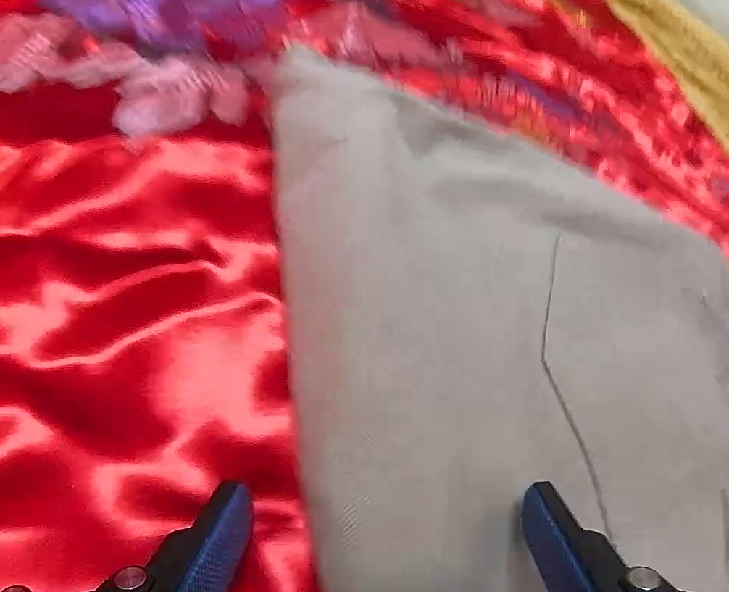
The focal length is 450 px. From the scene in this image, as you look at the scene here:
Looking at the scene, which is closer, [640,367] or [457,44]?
[640,367]

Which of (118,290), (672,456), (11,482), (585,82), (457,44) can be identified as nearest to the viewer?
(11,482)

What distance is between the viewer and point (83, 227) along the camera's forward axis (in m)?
0.132

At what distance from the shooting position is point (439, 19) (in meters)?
0.322

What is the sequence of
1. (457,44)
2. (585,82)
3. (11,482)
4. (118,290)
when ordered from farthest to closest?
(585,82) → (457,44) → (118,290) → (11,482)

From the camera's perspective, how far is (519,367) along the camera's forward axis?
0.140 meters

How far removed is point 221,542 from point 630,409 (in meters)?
0.152

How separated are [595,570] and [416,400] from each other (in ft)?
0.220

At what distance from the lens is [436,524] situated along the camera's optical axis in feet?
0.350

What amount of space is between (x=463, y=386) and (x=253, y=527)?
7.2cm

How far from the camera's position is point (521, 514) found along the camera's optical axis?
111 mm

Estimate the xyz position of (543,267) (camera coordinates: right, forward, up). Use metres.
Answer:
(0.068, 0.164, 0.013)

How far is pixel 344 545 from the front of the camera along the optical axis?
101 millimetres

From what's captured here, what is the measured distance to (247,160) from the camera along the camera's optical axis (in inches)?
6.64

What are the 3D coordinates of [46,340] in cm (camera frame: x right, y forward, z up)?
(-9.4, 10.8, -0.9)

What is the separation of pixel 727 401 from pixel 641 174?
219 mm

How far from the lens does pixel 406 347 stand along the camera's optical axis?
12.8 cm

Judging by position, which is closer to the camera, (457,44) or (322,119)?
(322,119)

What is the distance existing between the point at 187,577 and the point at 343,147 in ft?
0.464

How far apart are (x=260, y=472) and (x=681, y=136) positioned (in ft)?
1.971

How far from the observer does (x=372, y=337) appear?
0.128m

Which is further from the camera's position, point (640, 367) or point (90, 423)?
point (640, 367)

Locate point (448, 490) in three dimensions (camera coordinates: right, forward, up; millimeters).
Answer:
(23, 112, -52)
